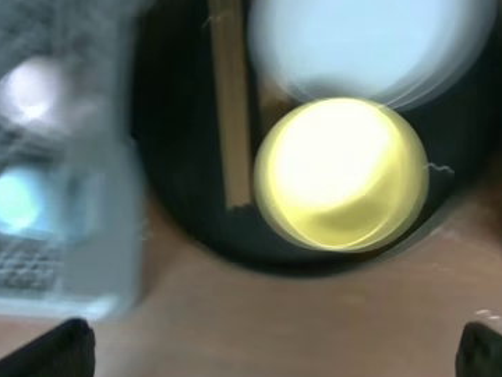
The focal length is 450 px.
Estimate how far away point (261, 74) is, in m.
0.443
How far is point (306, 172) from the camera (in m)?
0.396
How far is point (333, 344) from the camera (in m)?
0.392
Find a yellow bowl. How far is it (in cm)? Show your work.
Location: (342, 162)
Endpoints: (341, 98), (341, 250)
Size in the image = 250 - 98 = 152 px
Real size ≈ 12.4 cm
Distance from the camera = focal length × real size / size in the image = 450 × 12.4 / 152 = 36.7 cm
